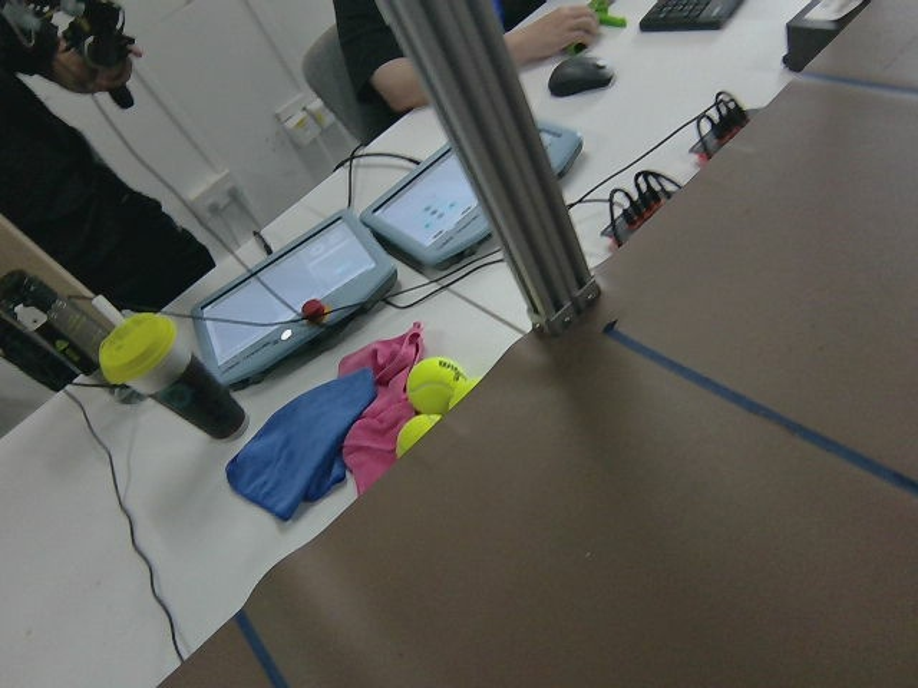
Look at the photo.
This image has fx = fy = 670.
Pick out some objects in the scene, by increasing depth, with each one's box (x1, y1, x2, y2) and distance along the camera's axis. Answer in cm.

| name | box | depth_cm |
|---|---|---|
| yellow tennis ball | [396, 414, 442, 457] | 68.1 |
| yellow tennis ball | [448, 377, 481, 408] | 69.4 |
| yellow tennis ball | [406, 357, 466, 414] | 71.2 |
| pink cloth | [339, 322, 423, 494] | 74.3 |
| blue cloth | [227, 368, 376, 520] | 77.5 |
| clear plastic bottle | [4, 271, 110, 374] | 85.2 |
| black box | [783, 0, 869, 72] | 86.8 |
| black computer mouse | [548, 54, 614, 96] | 112.5 |
| grey chair | [303, 26, 396, 143] | 135.4 |

